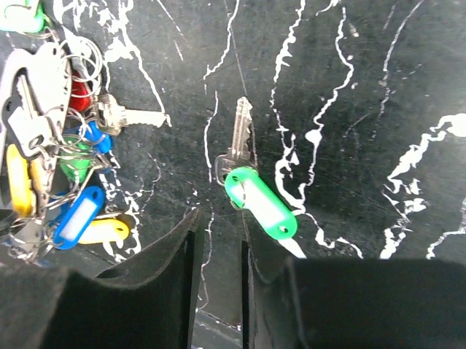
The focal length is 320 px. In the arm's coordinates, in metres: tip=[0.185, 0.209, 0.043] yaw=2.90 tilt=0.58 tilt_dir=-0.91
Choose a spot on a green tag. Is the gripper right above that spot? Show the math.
Green tag: at (253, 197)
Where the gripper would land: (241, 189)
Error right in the picture ≈ 0.008 m
Error up in the picture ≈ -0.002 m
Picture right, in the arm's axes = (cos(yaw), sin(yaw)) = (cos(2.90), sin(2.90)) = (-0.971, 0.239)
Picture up, in the arm's axes = (-sin(yaw), cos(yaw)) = (-0.239, -0.971)
Move = error right · picture right + error up · picture up = 0.008 · (-0.971, 0.239) + (-0.002) · (-0.239, -0.971) = (-0.007, 0.004) m
Goal = tip + move = (0.185, 0.209) + (-0.007, 0.004) = (0.178, 0.213) m
Distance to move = √((-0.007)² + 0.004²) = 0.008 m
Lined up (within 0.02 m)? 0.008 < 0.02, so yes
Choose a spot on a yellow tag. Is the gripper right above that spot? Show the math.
Yellow tag: at (22, 197)
Where the gripper would land: (241, 189)
Error right in the picture ≈ -0.138 m
Error up in the picture ≈ -0.023 m
Picture right, in the arm's axes = (cos(yaw), sin(yaw)) = (cos(2.90), sin(2.90)) = (-0.971, 0.239)
Picture up, in the arm's axes = (-sin(yaw), cos(yaw)) = (-0.239, -0.971)
Move = error right · picture right + error up · picture up = -0.138 · (-0.971, 0.239) + (-0.023) · (-0.239, -0.971) = (0.139, -0.011) m
Goal = tip + move = (0.185, 0.209) + (0.139, -0.011) = (0.324, 0.198) m
Distance to move = √(0.139² + (-0.011)²) = 0.139 m
Lined up (within 0.02 m)? 0.139 ≥ 0.02, so no
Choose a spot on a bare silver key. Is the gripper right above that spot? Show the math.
Bare silver key: at (235, 159)
Where the gripper would land: (241, 189)
Error right in the picture ≈ -0.006 m
Error up in the picture ≈ 0.015 m
Picture right, in the arm's axes = (cos(yaw), sin(yaw)) = (cos(2.90), sin(2.90)) = (-0.971, 0.239)
Picture up, in the arm's axes = (-sin(yaw), cos(yaw)) = (-0.239, -0.971)
Move = error right · picture right + error up · picture up = -0.006 · (-0.971, 0.239) + 0.015 · (-0.239, -0.971) = (0.002, -0.016) m
Goal = tip + move = (0.185, 0.209) + (0.002, -0.016) = (0.187, 0.193) m
Distance to move = √(0.002² + (-0.016)²) = 0.016 m
Lined up (within 0.02 m)? 0.016 < 0.02, so yes
